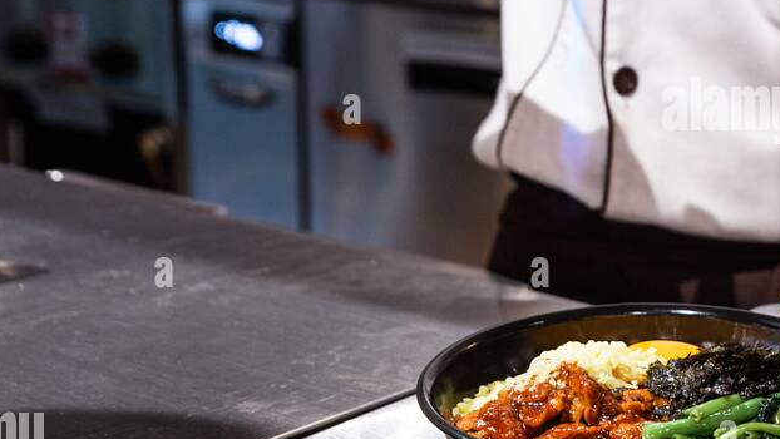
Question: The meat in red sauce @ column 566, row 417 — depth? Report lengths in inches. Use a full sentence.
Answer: The estimated depth of the meat in red sauce @ column 566, row 417 from the camera is 46.5 inches.

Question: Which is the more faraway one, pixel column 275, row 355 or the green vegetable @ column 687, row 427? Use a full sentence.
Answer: Looking at pixel column 275, row 355 and the green vegetable @ column 687, row 427, the one further back is pixel column 275, row 355.

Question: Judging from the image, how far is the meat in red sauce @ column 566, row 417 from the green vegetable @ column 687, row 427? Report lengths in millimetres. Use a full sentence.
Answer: The green vegetable @ column 687, row 427 lies at a distance from the meat in red sauce @ column 566, row 417 of about 65 millimetres.

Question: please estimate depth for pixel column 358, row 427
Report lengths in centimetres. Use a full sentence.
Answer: The camera sees pixel column 358, row 427 at a depth of 128.6 centimetres.

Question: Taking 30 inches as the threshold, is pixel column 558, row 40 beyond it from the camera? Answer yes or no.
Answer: Yes

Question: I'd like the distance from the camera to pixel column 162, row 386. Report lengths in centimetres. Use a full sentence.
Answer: Relative to the camera, pixel column 162, row 386 sits at a depth of 134.1 centimetres.

